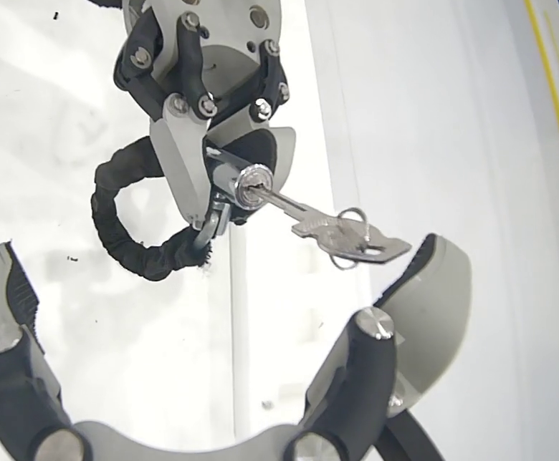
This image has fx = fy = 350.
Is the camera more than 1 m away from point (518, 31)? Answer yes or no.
Yes
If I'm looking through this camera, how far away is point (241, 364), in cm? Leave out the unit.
44.1
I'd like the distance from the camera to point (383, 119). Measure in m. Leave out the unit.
1.601
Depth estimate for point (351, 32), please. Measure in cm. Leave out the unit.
157.1
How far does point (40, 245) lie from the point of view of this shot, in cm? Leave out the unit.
33.9
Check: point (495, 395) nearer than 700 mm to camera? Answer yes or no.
No
